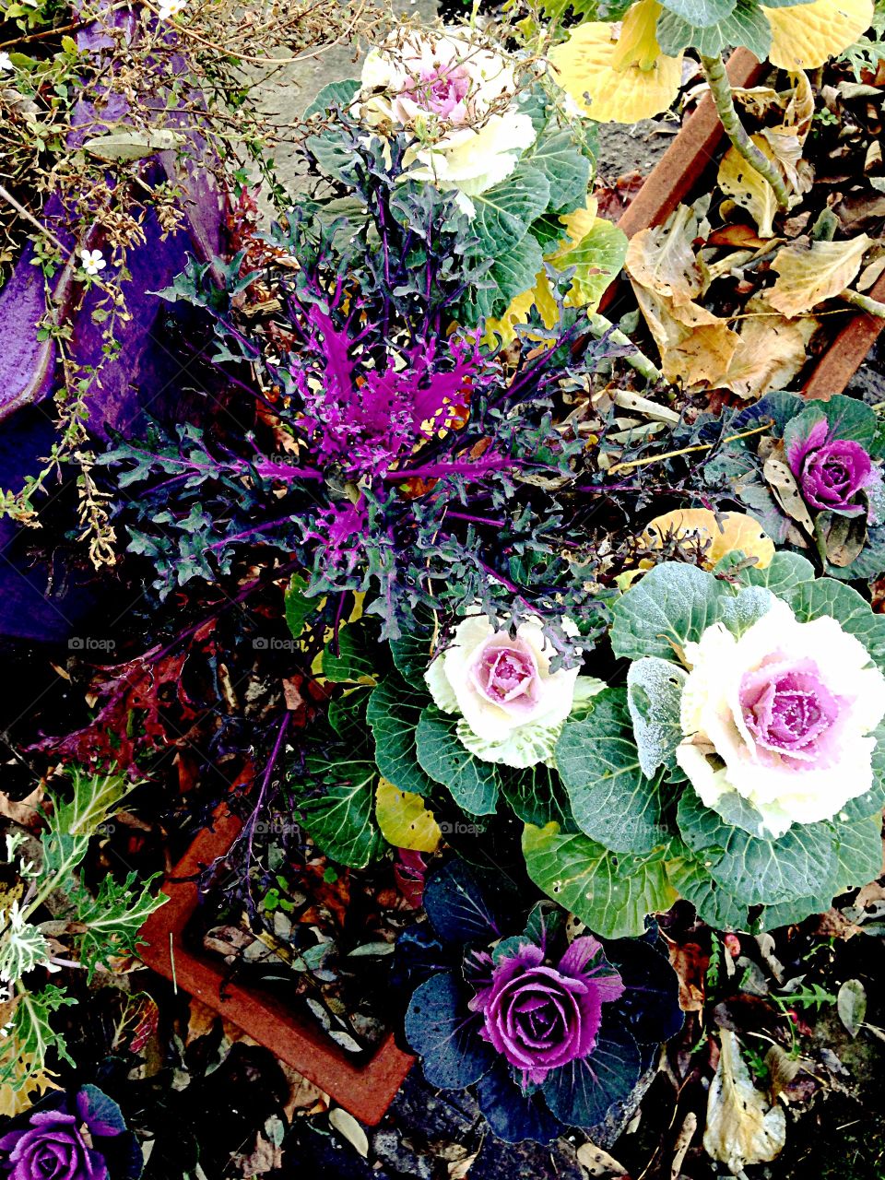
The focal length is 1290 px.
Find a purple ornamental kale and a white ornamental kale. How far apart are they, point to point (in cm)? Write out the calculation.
Purple ornamental kale: at (378, 395), depth ≈ 101.0 cm
White ornamental kale: at (446, 109), depth ≈ 105.4 cm
Offset across the image ≈ 24.6 cm
Depth offset = 105.4 - 101.0 = 4.4 cm
Total distance = sqrt(offset across the image^2 + depth offset^2) = sqrt(24.6^2 + 4.4^2) = 25.0 cm
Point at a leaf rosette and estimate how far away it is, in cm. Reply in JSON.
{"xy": [530, 1007], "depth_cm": 110.0}
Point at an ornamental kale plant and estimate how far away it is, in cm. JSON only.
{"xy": [373, 425], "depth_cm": 103.0}
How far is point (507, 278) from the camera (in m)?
1.12
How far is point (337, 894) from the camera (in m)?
1.41
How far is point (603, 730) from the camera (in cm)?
102.3
